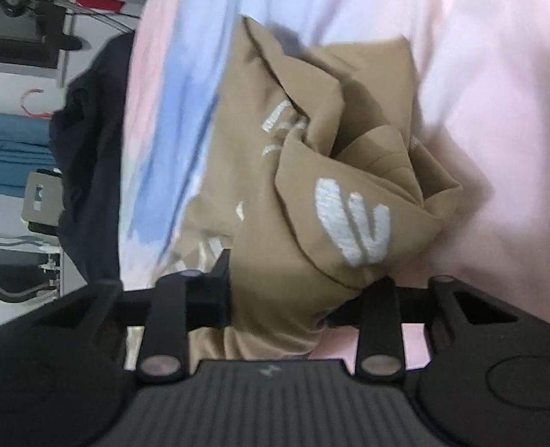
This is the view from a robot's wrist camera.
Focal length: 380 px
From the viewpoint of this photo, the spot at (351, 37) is 16.5cm away.
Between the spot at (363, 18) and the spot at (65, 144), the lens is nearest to the spot at (363, 18).
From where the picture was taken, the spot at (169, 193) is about 36.8cm away.
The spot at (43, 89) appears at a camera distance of 159.2cm.
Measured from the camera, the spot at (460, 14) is 10.9cm away.
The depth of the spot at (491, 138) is 11.1cm.
